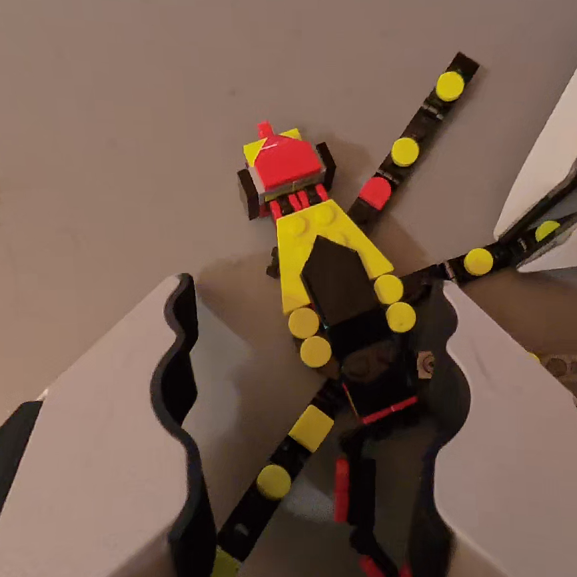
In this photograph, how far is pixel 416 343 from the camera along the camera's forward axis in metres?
0.150

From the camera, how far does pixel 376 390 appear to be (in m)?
0.135

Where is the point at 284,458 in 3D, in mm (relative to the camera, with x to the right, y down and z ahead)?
(-1, 42, 128)

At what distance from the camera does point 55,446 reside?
0.273 feet

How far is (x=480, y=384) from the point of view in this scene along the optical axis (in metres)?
0.093

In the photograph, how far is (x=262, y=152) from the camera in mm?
145

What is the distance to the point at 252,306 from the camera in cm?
15.8

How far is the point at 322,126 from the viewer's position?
6.77 inches

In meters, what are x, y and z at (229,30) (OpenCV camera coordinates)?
(-0.018, -0.080, 0.180)

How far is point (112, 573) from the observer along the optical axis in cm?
6.3

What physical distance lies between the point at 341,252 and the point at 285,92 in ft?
0.211

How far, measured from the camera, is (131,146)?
6.68 inches

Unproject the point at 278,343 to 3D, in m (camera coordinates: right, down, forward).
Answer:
(-0.002, 0.017, 0.155)
